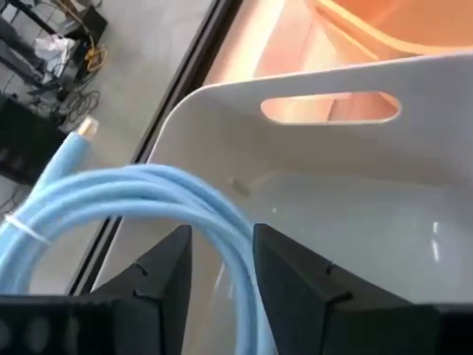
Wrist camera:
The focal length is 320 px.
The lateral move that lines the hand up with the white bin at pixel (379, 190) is four inches to the right.
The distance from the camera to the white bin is seven inches.
